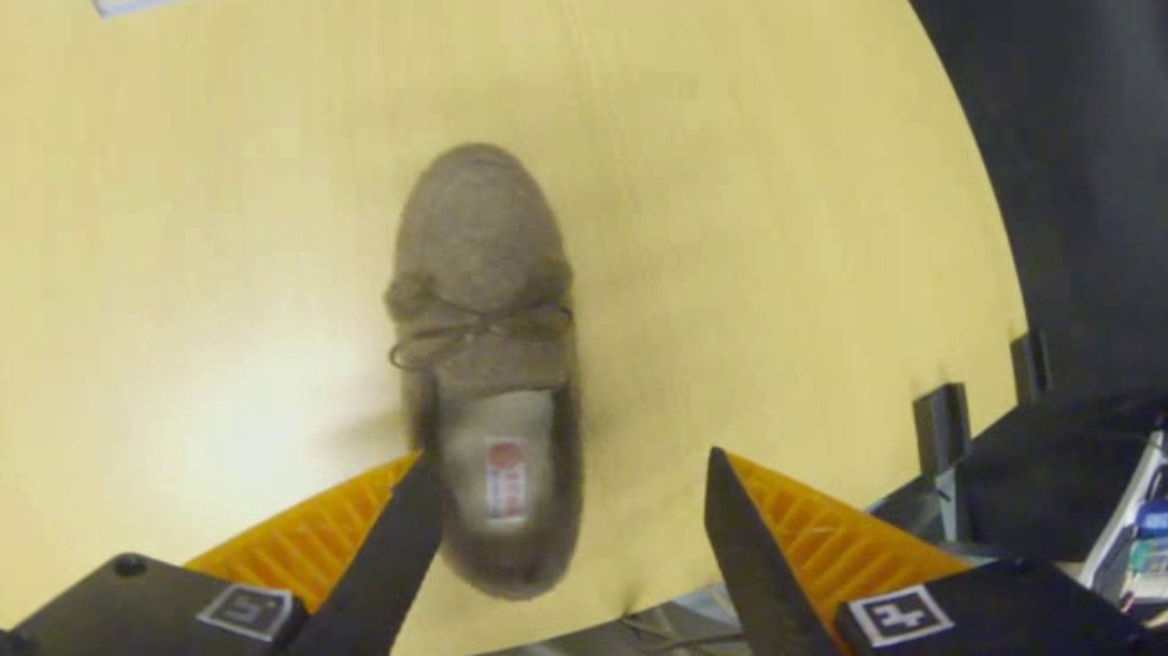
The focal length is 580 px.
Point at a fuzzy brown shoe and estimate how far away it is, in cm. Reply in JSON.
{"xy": [478, 293], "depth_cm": 23.2}
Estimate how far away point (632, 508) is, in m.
0.29
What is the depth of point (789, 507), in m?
0.11
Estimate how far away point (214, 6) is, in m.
0.28
